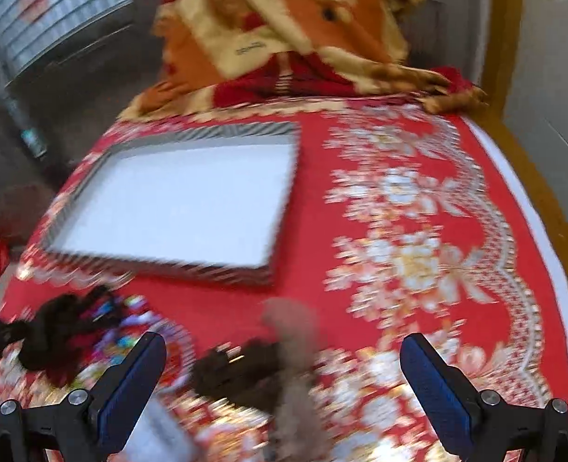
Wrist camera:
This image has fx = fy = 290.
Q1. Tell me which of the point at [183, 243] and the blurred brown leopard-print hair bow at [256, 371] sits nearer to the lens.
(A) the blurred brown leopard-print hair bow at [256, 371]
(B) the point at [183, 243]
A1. (A) the blurred brown leopard-print hair bow at [256, 371]

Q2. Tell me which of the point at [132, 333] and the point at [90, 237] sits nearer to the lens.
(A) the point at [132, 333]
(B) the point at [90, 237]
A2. (A) the point at [132, 333]

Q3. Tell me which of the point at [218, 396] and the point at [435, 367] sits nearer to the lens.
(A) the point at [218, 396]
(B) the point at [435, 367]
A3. (B) the point at [435, 367]

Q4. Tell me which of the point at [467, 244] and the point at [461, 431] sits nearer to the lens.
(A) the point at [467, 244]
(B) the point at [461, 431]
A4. (B) the point at [461, 431]

